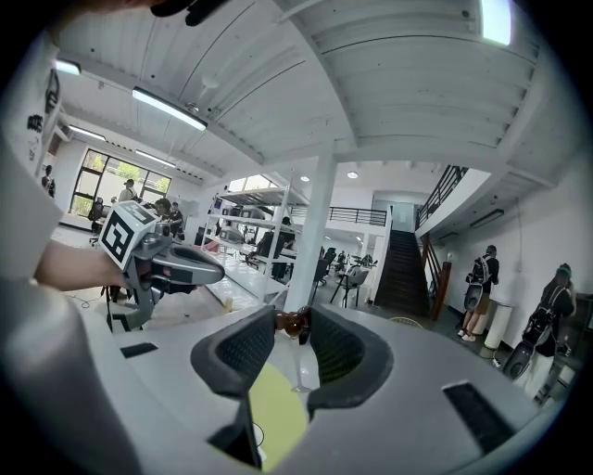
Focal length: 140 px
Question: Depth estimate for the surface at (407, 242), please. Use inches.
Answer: The surface at (407, 242) appears at a camera distance of 175.6 in.

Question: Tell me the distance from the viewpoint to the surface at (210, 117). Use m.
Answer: From the lens, the surface at (210, 117) is about 1.573 m away.

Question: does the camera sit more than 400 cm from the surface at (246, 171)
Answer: nope

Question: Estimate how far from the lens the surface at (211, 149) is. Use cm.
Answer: From where the picture was taken, the surface at (211, 149) is about 251.7 cm away.

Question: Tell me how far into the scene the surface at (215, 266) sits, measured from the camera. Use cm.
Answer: The estimated depth of the surface at (215, 266) from the camera is 21.4 cm.

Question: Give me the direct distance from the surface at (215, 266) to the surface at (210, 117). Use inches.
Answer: Taking depth into account, the surface at (215, 266) and the surface at (210, 117) are 101.8 in apart.

